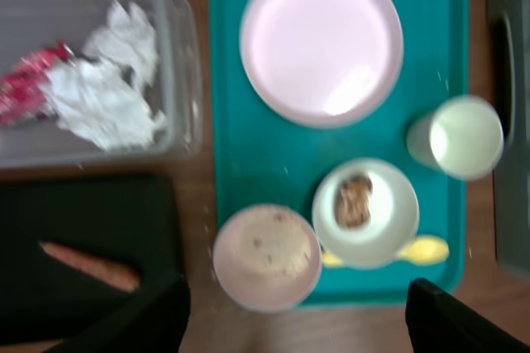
[request] To place the pink bowl at <266, 248> at the small white bowl at <367, 245>, which direction across the image would it travel, left or right?
[reply] right
[request] Is the small white bowl at <367, 245> less wide than 8 cm? Yes or no?
[reply] no
[request] Is the pink bowl at <266, 248> too wide to grasp if the fingers open to 20 cm? Yes or no?
[reply] no
